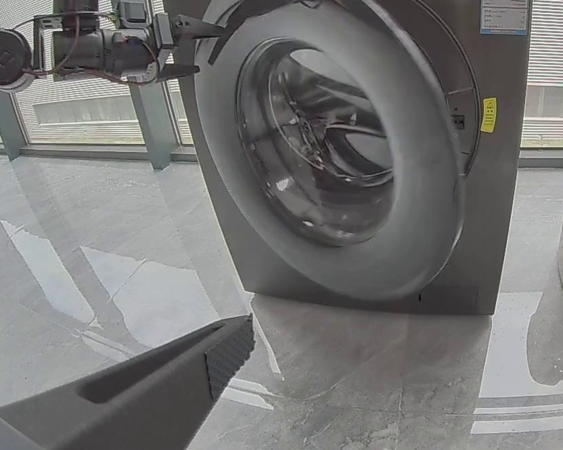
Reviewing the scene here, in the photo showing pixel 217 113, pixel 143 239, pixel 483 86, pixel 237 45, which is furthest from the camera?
pixel 143 239

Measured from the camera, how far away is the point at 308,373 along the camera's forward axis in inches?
28.21

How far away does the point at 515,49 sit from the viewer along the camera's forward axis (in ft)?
1.147

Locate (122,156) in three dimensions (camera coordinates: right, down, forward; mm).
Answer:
(-854, -324, 1869)

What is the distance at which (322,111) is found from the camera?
0.550 metres

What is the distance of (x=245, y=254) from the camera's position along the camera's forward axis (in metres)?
0.821

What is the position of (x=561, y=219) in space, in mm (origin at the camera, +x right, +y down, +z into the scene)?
(808, 20, 825)

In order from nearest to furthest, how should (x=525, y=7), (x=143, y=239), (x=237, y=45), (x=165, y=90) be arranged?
1. (x=525, y=7)
2. (x=237, y=45)
3. (x=143, y=239)
4. (x=165, y=90)

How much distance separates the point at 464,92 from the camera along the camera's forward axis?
42.1 cm

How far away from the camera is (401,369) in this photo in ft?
2.170

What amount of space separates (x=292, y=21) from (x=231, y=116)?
20.1 centimetres

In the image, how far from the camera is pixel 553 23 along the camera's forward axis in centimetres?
77.1

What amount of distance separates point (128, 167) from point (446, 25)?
170.7cm

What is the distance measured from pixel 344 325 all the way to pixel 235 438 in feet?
1.061

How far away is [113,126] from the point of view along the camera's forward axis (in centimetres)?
189.2

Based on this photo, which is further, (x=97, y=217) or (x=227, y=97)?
(x=97, y=217)

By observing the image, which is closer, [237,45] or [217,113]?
[237,45]

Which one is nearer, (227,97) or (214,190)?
(227,97)

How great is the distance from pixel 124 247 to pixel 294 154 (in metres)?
0.825

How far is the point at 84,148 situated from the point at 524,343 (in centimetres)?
224.8

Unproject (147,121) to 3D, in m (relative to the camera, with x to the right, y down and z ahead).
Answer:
(-0.606, -0.423, 1.534)

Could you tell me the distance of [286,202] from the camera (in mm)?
671

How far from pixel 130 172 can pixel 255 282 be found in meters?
1.132
